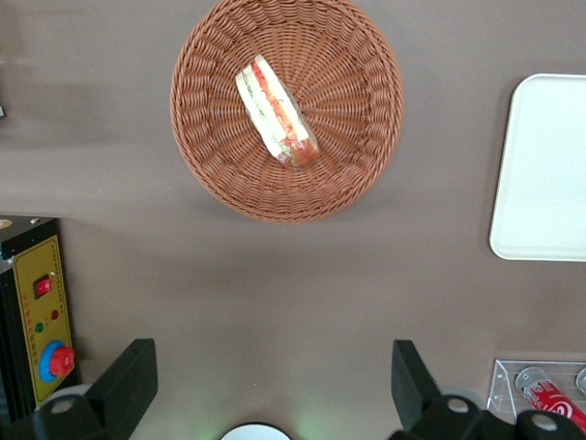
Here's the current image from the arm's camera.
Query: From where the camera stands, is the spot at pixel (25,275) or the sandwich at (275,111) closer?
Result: the sandwich at (275,111)
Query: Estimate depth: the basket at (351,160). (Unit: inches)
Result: 21.8 inches
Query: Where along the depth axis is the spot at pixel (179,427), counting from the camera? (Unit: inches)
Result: 28.1 inches
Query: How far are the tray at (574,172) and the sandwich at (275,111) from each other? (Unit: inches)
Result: 17.2 inches
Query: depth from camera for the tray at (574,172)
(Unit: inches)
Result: 22.0 inches
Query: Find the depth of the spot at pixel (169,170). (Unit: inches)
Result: 23.1 inches
